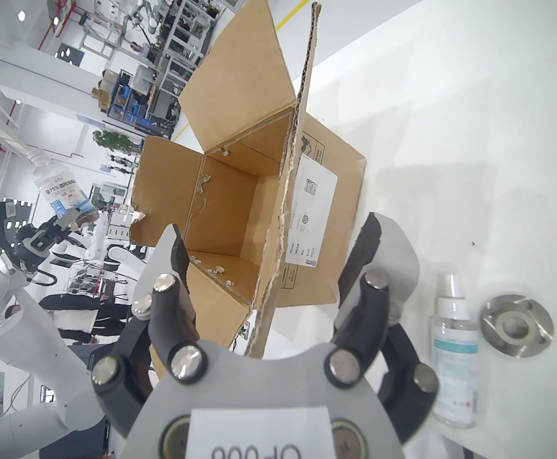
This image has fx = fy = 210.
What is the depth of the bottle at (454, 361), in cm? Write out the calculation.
Actual size: about 13.9 cm
Edge pixels: (453, 274), (455, 427)
Size in pixels = sqrt((455 - 453)^2 + (427 - 274)^2) = 153 px
Distance from the camera = focal length * actual size / size in pixels = 210 * 13.9 / 153 = 19.1 cm
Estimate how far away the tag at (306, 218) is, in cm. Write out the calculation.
Actual size: about 12.6 cm
Edge pixels: (296, 264), (319, 164)
Size in pixels = sqrt((319 - 296)^2 + (264 - 164)^2) = 103 px
Distance from the camera = focal length * actual size / size in pixels = 210 * 12.6 / 103 = 25.7 cm
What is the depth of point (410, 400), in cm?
6.1
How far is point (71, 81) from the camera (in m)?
4.358
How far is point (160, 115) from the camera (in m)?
4.505
